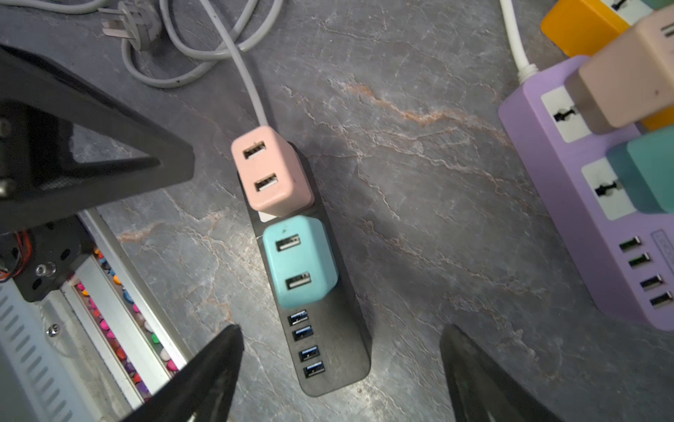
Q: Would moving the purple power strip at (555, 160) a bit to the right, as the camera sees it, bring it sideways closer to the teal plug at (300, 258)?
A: no
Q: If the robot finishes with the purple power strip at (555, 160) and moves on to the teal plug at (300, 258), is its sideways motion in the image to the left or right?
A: left
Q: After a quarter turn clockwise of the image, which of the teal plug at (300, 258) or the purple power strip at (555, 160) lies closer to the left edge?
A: the teal plug
